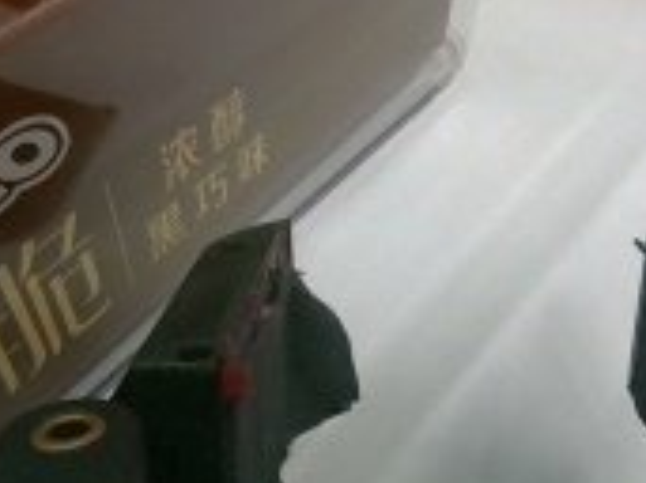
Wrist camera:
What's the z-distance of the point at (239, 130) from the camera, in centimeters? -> 12 cm.
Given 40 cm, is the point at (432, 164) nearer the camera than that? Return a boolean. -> True
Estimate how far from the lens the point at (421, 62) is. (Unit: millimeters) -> 156 mm.
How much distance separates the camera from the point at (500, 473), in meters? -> 0.12 m.
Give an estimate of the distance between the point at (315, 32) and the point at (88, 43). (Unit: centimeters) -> 4 cm.
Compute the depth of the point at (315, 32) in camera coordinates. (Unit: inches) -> 5 in.
